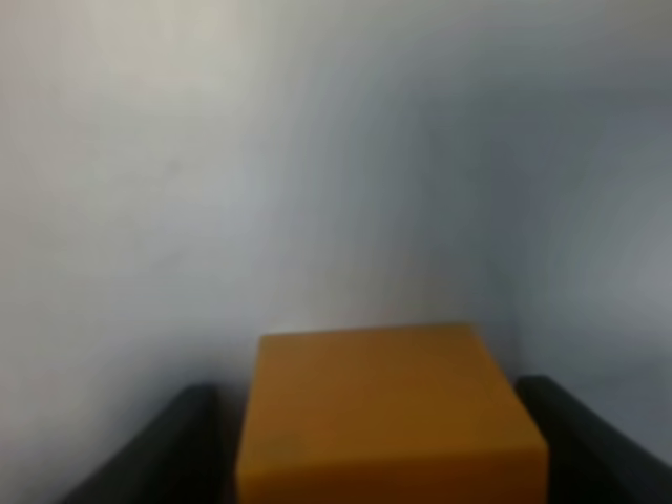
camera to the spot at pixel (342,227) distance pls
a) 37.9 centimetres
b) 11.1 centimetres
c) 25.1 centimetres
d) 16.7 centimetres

b

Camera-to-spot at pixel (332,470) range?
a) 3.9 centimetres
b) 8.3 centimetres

b

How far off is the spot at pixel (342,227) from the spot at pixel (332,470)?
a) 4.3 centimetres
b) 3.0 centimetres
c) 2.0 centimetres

a

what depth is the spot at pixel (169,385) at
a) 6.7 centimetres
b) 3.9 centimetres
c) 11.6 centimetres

c

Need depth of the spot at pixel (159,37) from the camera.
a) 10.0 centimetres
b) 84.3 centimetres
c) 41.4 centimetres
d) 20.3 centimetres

a

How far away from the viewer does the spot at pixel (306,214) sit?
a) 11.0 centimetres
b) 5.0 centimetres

a

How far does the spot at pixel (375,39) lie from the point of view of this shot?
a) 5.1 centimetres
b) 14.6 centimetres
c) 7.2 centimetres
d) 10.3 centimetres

d

